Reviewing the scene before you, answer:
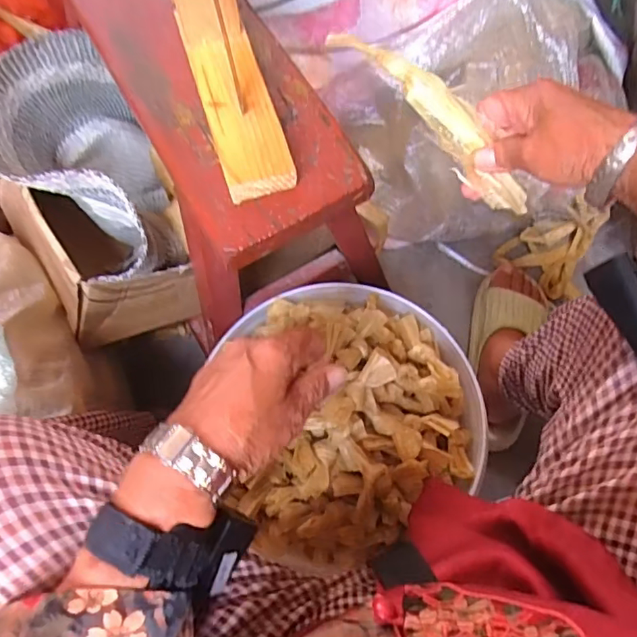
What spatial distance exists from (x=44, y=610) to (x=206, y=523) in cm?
8.0

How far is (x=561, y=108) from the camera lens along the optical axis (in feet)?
1.06

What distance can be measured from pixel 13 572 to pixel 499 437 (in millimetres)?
568

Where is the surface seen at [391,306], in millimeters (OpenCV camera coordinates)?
(70, -12, 517)

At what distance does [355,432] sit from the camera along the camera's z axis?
434 mm

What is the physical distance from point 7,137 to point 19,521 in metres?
0.34

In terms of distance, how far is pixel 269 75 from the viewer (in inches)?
15.38

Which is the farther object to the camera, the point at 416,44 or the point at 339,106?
the point at 339,106

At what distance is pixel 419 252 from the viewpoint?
805 millimetres

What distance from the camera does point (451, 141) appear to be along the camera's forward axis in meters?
0.39

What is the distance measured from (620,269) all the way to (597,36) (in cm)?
54.7

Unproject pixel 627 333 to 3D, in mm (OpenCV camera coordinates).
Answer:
(182, 9, 318)

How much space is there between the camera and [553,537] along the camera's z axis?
0.34 m

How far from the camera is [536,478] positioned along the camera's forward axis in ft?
1.25

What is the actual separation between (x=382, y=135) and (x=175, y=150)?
1.339 feet

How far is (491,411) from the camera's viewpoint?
0.69 m

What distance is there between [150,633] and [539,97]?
0.36 meters

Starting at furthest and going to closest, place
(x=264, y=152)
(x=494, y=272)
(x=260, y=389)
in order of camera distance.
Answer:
(x=494, y=272) → (x=264, y=152) → (x=260, y=389)

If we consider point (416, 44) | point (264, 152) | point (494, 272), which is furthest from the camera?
point (494, 272)

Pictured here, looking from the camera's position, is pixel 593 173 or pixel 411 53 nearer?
pixel 593 173

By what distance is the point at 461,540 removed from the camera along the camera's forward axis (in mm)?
356

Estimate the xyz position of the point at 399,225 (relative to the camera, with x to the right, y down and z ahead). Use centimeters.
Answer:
(11.6, -13.4, 77.9)

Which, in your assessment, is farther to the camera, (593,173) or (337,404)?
(337,404)
